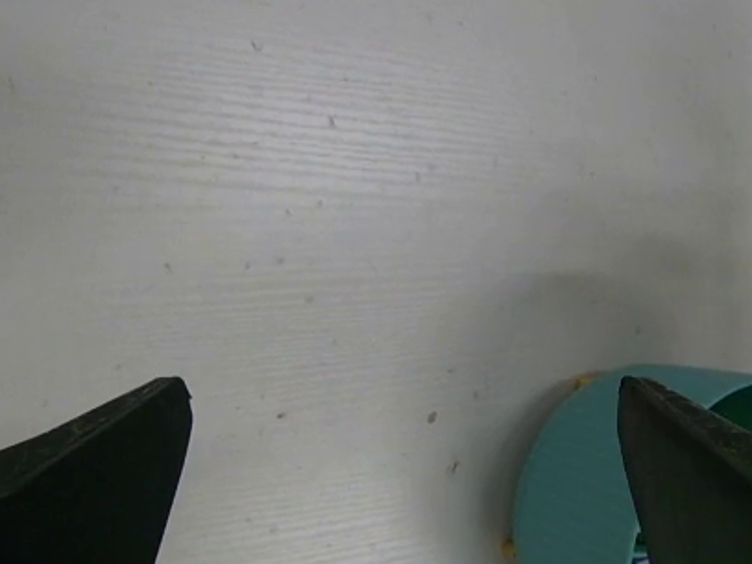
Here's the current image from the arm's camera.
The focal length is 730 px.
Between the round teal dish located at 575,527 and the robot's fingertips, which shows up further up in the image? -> the robot's fingertips
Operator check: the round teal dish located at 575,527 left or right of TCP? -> right
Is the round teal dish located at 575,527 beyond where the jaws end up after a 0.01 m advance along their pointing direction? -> yes
